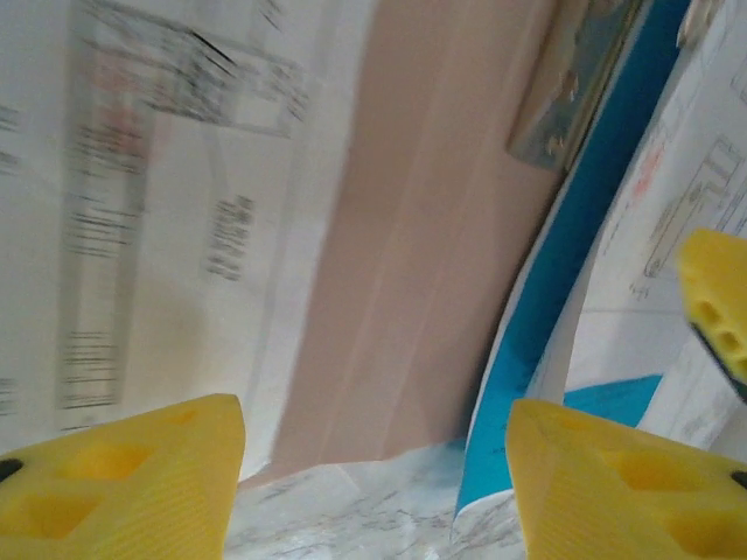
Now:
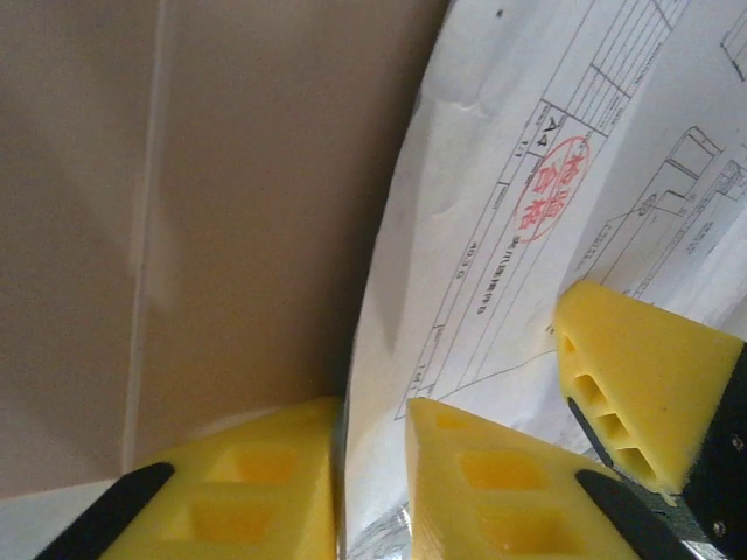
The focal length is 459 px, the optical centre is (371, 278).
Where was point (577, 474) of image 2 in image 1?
on the gripper
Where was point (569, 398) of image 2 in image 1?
moved
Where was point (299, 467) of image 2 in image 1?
on the gripper
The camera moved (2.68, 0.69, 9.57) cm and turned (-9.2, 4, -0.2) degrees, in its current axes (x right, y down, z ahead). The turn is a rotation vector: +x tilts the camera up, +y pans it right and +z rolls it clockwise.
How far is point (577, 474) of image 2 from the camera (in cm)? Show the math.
Match in image 1: it moves with the camera, so can't triangulate
Estimated depth ≈ 6.2 cm
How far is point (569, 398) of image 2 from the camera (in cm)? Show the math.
Match in image 1: it moved, so can't triangulate
Estimated depth ≈ 15.3 cm
